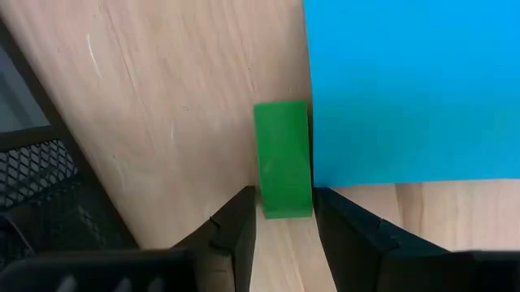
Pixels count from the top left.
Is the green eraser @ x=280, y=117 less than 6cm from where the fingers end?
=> Yes
